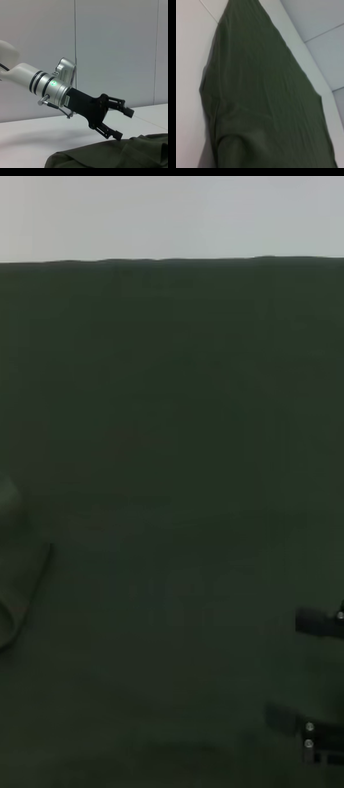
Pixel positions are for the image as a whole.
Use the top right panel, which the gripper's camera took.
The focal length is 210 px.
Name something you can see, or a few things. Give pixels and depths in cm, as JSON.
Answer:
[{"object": "shirt", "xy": [269, 105], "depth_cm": 35.8}, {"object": "pale grey wall", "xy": [335, 35], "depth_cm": 93.1}]

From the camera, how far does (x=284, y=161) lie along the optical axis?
0.32 m

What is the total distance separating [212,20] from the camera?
30.6 centimetres

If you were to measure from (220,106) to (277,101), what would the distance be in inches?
7.24

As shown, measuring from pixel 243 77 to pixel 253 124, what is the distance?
0.238 feet

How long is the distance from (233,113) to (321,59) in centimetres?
84.6

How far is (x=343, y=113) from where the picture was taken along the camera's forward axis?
3.406 ft

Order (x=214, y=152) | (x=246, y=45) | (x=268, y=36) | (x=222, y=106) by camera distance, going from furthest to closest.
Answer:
1. (x=268, y=36)
2. (x=246, y=45)
3. (x=222, y=106)
4. (x=214, y=152)

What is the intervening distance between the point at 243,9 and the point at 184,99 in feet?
0.94

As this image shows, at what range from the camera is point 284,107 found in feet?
1.38

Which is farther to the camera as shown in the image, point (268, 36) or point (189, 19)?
point (268, 36)

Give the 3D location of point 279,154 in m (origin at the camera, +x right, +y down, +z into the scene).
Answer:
(0.028, 0.104, 0.317)

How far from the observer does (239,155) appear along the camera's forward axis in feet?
0.66

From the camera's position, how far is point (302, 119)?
488 millimetres

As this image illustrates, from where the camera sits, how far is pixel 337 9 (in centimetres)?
85.8

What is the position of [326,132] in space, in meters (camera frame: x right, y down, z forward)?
(0.197, 0.145, 0.633)

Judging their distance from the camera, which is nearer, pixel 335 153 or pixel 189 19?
pixel 189 19

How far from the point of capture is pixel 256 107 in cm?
31.4
